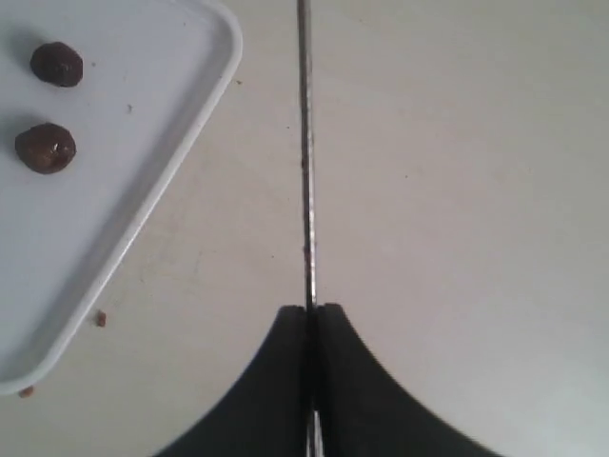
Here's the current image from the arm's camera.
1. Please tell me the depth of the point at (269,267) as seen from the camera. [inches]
The depth is 11.8 in.
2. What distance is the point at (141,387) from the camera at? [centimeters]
Around 27.3 cm.
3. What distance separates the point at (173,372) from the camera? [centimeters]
Depth: 27.8 cm.
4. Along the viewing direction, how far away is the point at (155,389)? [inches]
It's about 10.8 in away.
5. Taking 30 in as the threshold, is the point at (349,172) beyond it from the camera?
no
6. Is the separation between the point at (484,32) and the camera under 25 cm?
no
